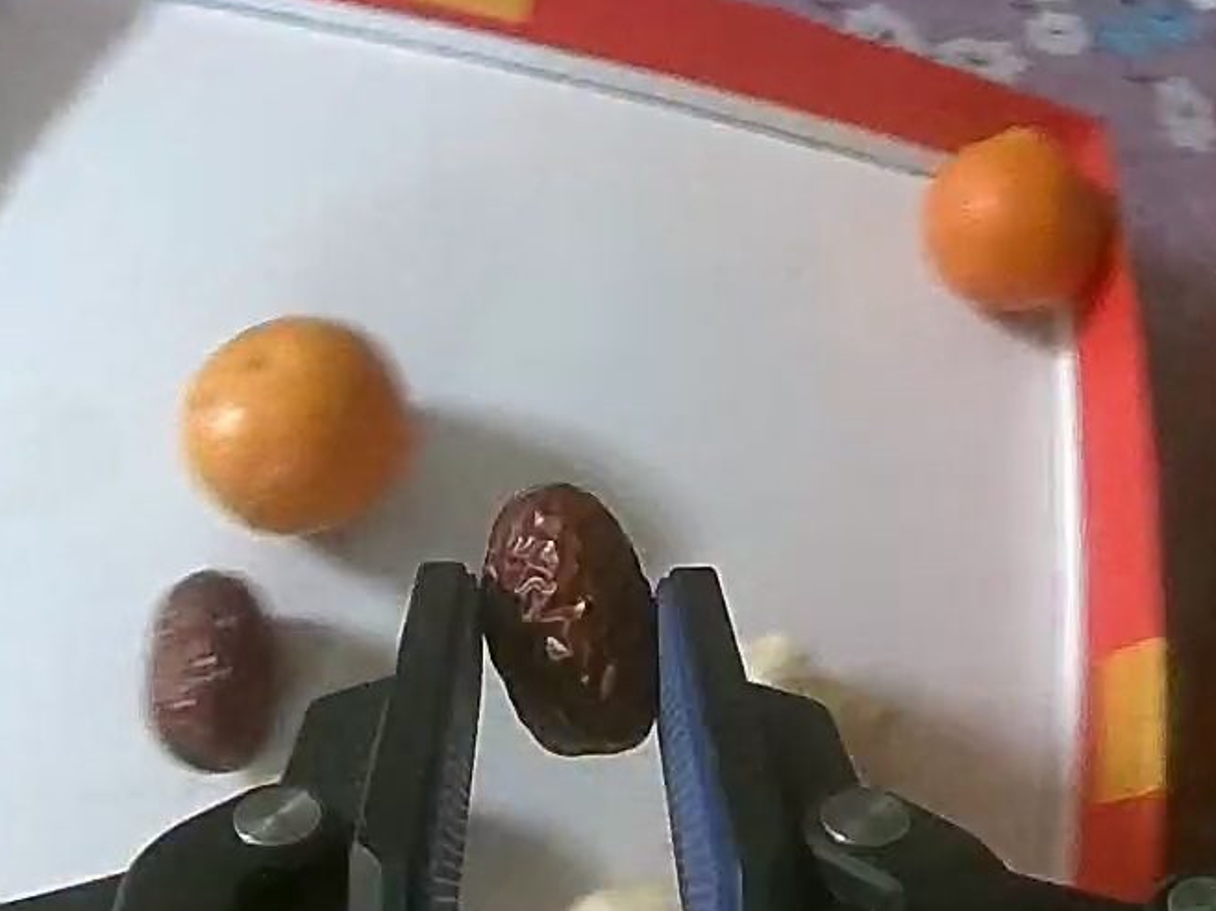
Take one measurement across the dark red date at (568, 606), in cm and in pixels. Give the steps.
Actual span ≈ 3.1 cm
Edges: (563, 483), (576, 757)
Apparent span = √((576 − 563)² + (757 − 483)²) = 274 px
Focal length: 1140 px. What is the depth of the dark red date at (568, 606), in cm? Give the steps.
Depth = focal length × actual span ÷ apparent span = 1140 × 3.1 ÷ 274 = 12.9 cm
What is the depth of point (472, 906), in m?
0.144
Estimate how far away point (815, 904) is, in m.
0.074
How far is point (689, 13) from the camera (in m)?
0.221
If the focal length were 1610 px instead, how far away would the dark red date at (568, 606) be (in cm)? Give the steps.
Depth = focal length × actual span ÷ apparent span = 1610 × 3.1 ÷ 274 = 18.2 cm
